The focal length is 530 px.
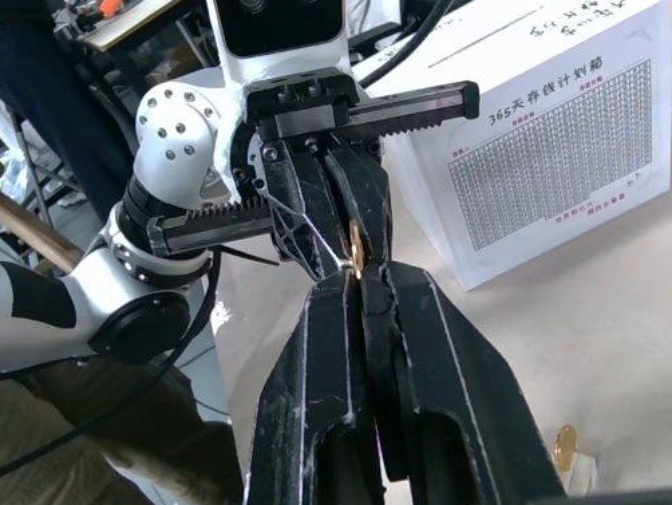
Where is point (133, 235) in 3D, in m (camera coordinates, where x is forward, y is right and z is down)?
(0.319, -0.124, -0.011)

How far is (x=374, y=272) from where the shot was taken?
89 mm

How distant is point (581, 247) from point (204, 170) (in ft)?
0.924

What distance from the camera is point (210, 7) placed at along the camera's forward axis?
0.160 meters

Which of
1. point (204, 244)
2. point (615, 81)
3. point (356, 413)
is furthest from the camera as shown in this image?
point (615, 81)

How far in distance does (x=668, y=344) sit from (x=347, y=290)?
1.047 ft

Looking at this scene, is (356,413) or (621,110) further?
(621,110)

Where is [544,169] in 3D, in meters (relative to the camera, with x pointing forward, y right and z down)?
(0.335, 0.129, -0.051)

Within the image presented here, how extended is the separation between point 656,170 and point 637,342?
0.124m

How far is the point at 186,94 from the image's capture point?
280mm

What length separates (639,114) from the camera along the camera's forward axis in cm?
33.5

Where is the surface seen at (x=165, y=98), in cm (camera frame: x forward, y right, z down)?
(28.1, -9.2, -8.3)

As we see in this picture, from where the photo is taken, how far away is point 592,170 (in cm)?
35.2

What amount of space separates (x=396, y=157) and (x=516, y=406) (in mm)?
311

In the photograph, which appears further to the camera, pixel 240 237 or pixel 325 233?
pixel 240 237

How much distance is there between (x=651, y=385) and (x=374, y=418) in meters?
0.305

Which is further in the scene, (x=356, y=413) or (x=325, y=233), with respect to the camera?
(x=325, y=233)

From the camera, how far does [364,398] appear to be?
0.065 meters

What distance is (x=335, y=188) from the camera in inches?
6.22

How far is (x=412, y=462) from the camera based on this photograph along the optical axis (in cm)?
6.3

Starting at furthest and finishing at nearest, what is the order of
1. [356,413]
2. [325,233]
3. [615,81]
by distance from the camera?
[615,81] → [325,233] → [356,413]

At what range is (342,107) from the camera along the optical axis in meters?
0.163

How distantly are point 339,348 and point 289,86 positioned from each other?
0.119 meters
